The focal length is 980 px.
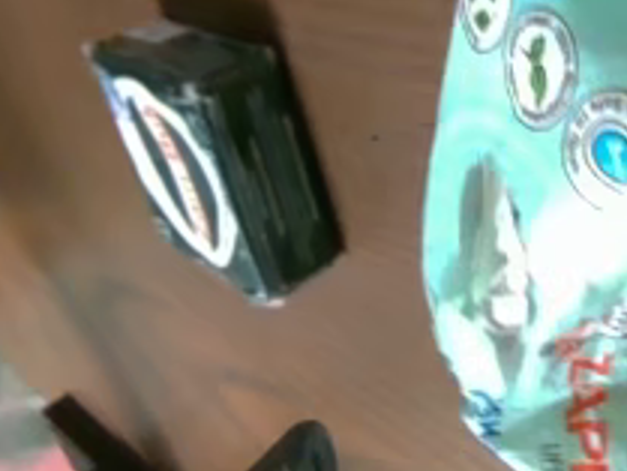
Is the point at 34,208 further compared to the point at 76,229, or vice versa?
the point at 34,208

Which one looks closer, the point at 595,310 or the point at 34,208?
the point at 595,310

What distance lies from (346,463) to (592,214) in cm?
26.2

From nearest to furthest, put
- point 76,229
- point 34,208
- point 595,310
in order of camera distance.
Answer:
point 595,310 → point 76,229 → point 34,208

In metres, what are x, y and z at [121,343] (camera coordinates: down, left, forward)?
(0.055, 0.095, 0.557)

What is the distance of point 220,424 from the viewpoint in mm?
475

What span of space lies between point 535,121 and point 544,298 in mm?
25

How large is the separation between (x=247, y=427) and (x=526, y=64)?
34.6 centimetres

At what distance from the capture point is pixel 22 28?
1.327 ft

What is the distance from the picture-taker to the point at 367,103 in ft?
0.718

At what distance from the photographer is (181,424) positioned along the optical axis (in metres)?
0.545

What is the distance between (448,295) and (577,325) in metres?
0.025

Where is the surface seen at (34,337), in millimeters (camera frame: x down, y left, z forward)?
(71, 194, 786)

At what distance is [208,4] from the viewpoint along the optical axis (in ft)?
0.849

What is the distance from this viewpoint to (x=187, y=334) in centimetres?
44.2

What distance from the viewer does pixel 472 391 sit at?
0.500 ft

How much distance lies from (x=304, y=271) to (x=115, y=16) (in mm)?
110

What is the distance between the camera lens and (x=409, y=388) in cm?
28.1

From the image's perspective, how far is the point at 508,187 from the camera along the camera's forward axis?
0.125 metres

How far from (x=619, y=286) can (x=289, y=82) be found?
140 mm

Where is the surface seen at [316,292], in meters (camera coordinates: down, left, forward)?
(0.016, -0.003, 0.300)

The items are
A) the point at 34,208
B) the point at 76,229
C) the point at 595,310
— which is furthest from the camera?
the point at 34,208
